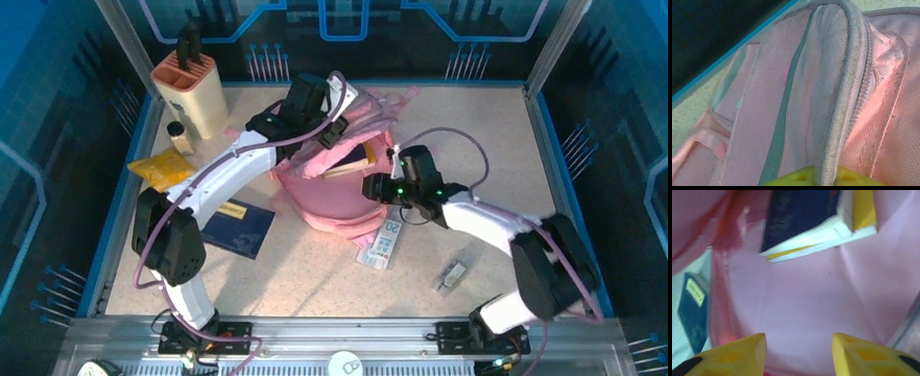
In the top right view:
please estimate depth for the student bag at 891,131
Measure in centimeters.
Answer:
9.5
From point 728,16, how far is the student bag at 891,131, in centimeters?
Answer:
40.7
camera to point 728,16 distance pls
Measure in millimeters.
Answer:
433
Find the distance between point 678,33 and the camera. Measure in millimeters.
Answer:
401
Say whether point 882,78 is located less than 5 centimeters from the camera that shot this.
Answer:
No
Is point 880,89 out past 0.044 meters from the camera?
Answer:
Yes
